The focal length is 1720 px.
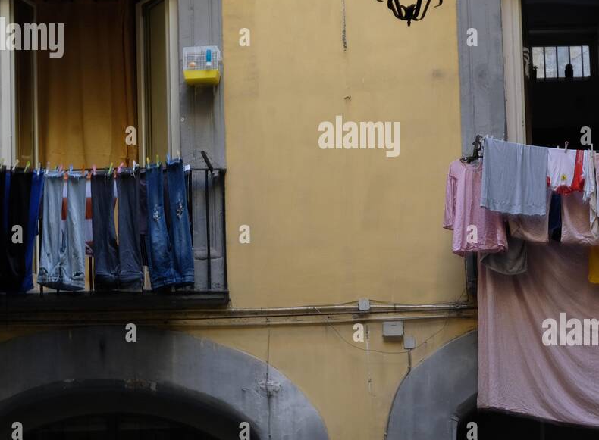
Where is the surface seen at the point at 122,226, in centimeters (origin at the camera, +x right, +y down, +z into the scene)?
(-134, 5, 1306)

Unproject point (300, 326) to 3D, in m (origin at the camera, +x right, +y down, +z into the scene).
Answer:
(0.01, 0.83, 13.43)

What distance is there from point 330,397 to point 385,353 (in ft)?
1.81

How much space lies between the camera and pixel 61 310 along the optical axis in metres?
13.4

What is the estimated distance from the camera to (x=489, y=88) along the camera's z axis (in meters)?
13.6

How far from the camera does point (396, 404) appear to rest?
1330 centimetres

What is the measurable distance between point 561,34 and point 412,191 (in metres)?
3.08

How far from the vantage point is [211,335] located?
13398 millimetres

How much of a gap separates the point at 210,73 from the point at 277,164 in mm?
895

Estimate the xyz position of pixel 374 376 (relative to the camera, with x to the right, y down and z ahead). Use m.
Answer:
(0.58, 1.22, 13.36)

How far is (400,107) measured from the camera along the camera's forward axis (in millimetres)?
13640

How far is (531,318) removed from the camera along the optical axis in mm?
13082

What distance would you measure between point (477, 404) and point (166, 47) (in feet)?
12.5

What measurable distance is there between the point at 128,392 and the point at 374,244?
89.7 inches

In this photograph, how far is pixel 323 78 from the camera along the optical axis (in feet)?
44.9

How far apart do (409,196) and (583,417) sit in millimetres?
2193

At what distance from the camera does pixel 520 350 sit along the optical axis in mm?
13045

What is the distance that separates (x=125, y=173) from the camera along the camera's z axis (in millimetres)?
13151
